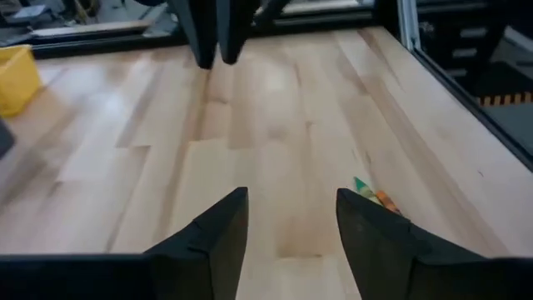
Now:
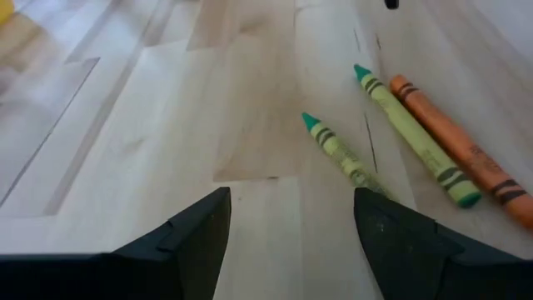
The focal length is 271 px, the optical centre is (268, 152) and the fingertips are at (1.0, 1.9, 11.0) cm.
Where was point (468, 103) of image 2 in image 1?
[428, 211]
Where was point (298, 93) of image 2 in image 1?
[323, 194]
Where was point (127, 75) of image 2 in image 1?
[180, 165]
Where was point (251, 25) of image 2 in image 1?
[278, 133]
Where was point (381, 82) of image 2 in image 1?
[373, 193]
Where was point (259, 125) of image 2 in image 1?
[300, 216]
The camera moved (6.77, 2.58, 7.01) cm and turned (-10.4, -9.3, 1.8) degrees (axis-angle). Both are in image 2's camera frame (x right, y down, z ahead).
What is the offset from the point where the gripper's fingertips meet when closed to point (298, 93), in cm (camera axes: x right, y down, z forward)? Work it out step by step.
Same point in image 1: (323, 194)
Lens distortion: small
With the camera's turn undone = (323, 194) rotated by (10.4, 9.3, -1.8) degrees = (371, 143)
Parallax in x = 371 - 298 = 73 px
Pixels from centre = 371 - 268 = 103 px
Depth = (focal length × move right - pixels from centre × move ahead) / parallax = (271 × 6.77 - 103 × 7.01) / 73 = (1834.67 - 722.03) / 73 = 1112.64 / 73 = 15.2 cm
Right of the camera = (x - centre x) × depth / focal length = (298 - 268) × 15.2 / 271 = 1.7 cm
Down from the camera = (y - centre y) × depth / focal length = (93 - 152) × 15.2 / 271 = -3.3 cm
Offset = (right, down, depth) - fingertips = (1.7, -3.3, 15.2) - (1.0, 1.9, 11.0) = (0.7, -5.2, 4.2) cm
Between the fingers? no
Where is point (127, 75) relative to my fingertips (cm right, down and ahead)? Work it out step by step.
Same point in image 1: (180, 165)
Lens distortion: small
With the camera's turn undone = (180, 165) rotated by (10.4, 9.3, -1.8) degrees = (226, 118)
Parallax in x = 226 - 127 = 99 px
Pixels from centre = 226 - 268 = -42 px
Depth = (focal length × move right - pixels from centre × move ahead) / parallax = (271 × 6.77 - (-42) × 7.01) / 99 = (1834.67 - (-294.42)) / 99 = 2129.09 / 99 = 21.5 cm
Right of the camera ≈ -11.4 cm
Down from the camera ≈ -6.2 cm
Offset = (right, down, depth) - fingertips = (-11.4, -6.2, 21.5) - (1.0, 1.9, 11.0) = (-12.4, -8.1, 10.5) cm
Between the fingers? no
